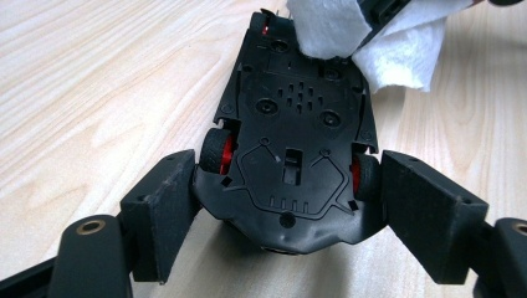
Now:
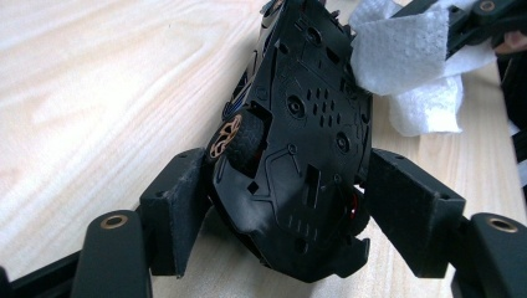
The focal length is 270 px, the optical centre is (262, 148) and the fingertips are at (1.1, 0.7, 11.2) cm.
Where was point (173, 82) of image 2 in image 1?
[198, 94]
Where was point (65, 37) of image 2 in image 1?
[108, 73]
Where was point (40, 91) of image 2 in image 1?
[94, 120]
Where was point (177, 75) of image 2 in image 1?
[201, 87]
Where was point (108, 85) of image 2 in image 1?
[145, 106]
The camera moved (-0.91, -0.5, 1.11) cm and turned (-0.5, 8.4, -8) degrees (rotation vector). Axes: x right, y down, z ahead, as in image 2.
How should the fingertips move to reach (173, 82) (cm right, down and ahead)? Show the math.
In image 1: (198, 94)
Lens distortion: small
Without the rotation = (198, 94) rotated by (0.5, -8.4, 8) degrees = (163, 77)
Shift in x = 163 - 173 = -10 px
Pixels from centre = 163 - 262 = -99 px
Depth = (focal length * move right - pixels from centre * move ahead) / shift = (270 * (-0.91) - (-99) * 1.11) / (-10) = (-245.7 - (-109.89)) / (-10) = -135.81 / (-10) = 13.6 cm
Right of the camera = (x - centre x) * depth / focal length = (173 - 262) * 13.6 / 270 = -4.5 cm
Down from the camera = (y - centre y) * depth / focal length = (82 - 148) * 13.6 / 270 = -3.3 cm
From the fingertips = (right, down, depth) - fingertips = (-4.5, -3.3, 13.6) - (1.1, 0.7, 11.2) = (-5.6, -4.0, 2.4) cm
Is that point where the fingertips would close? no
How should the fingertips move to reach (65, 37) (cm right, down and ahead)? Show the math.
In image 1: (108, 73)
Lens distortion: small
Without the rotation = (108, 73) rotated by (0.5, -8.4, 8) degrees = (64, 37)
Shift in x = 64 - 65 = -1 px, too small to triangulate
Estimated depth: about 13.8 cm
Right of the camera = (x - centre x) * depth / focal length = (65 - 262) * 13.8 / 270 = -10.1 cm
Down from the camera = (y - centre y) * depth / focal length = (37 - 148) * 13.8 / 270 = -5.7 cm
From the fingertips = (right, down, depth) - fingertips = (-10.1, -5.7, 13.8) - (1.1, 0.7, 11.2) = (-11.2, -6.4, 2.6) cm
Is that point where the fingertips would close? no
